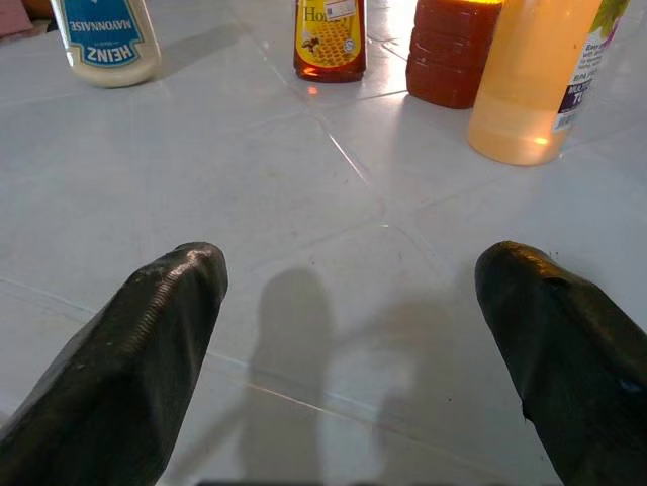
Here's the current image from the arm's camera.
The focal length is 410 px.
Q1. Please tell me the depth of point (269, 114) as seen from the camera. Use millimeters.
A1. About 276 millimeters

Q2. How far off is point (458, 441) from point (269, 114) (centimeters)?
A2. About 22.3 centimeters

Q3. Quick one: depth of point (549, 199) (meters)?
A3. About 0.212 meters

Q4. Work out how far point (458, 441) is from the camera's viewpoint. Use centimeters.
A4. About 12.0 centimeters

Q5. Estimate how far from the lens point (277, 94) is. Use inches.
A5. About 11.9 inches

